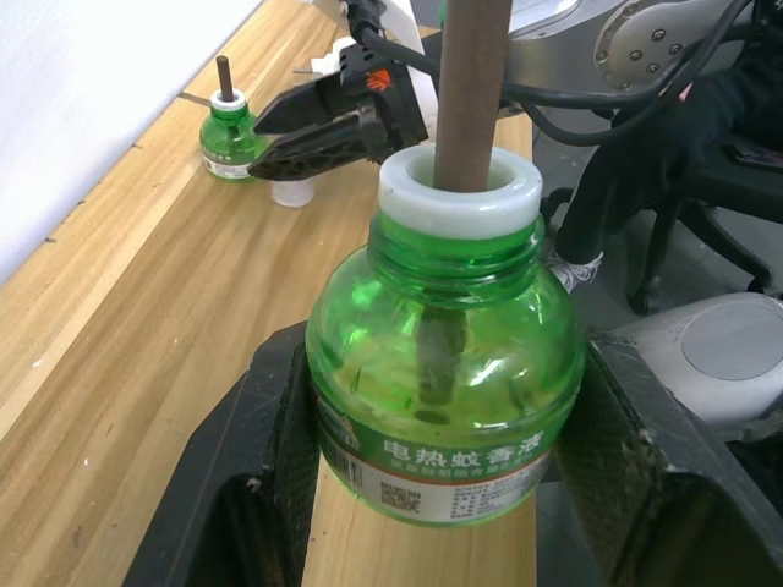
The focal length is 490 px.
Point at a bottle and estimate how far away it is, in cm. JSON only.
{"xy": [447, 343], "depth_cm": 6.4}
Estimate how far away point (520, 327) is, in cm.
6.7
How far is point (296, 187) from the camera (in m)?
0.309
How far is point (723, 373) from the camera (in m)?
0.287
